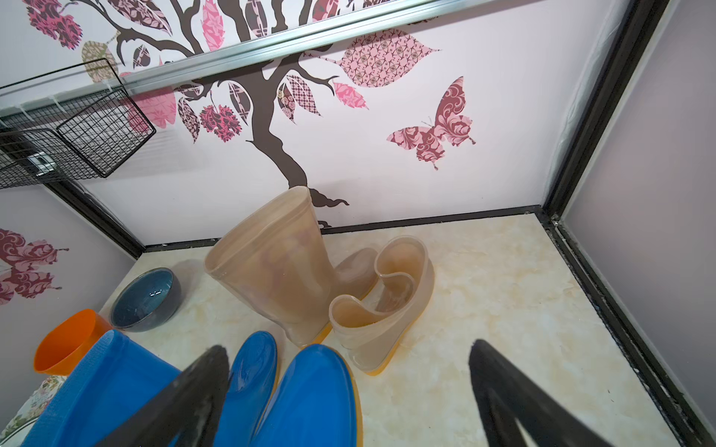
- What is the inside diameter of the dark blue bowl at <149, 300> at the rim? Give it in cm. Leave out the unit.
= 12.8
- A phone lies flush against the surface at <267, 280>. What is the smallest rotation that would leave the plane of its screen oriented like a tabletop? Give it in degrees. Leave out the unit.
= 82
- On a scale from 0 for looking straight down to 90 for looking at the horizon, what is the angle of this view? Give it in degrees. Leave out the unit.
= 45
